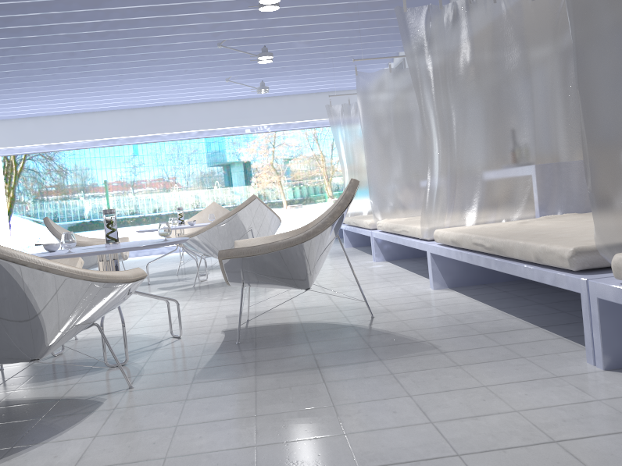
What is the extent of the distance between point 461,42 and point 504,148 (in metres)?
0.76

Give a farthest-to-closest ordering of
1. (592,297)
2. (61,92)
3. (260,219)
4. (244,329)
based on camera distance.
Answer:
(61,92)
(260,219)
(244,329)
(592,297)

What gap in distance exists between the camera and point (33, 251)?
13113 mm

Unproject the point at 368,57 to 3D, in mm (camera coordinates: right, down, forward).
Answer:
(769, -2353, 9221)

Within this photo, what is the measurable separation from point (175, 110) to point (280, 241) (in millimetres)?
8692

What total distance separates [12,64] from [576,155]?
20.4 feet

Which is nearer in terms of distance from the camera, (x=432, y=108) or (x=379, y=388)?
(x=379, y=388)

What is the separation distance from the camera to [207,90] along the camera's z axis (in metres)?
10.4

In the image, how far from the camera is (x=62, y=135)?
1135 centimetres

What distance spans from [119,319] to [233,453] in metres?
2.93

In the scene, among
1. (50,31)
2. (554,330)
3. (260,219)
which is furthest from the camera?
(50,31)

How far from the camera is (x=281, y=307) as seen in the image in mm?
4416

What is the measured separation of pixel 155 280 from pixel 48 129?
542 centimetres

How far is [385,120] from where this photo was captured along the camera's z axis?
6.73 m

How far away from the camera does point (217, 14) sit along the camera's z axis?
663cm

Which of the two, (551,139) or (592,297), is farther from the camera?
(551,139)

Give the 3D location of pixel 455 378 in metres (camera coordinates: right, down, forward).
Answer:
(0.50, 0.50, 2.41)

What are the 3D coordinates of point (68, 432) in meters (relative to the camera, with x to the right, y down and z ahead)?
(-0.78, 0.64, 2.26)

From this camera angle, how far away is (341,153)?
29.4ft

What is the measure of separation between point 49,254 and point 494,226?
7.76 ft

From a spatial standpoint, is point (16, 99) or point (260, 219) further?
point (16, 99)

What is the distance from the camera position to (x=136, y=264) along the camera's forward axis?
390 inches

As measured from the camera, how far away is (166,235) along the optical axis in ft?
11.2
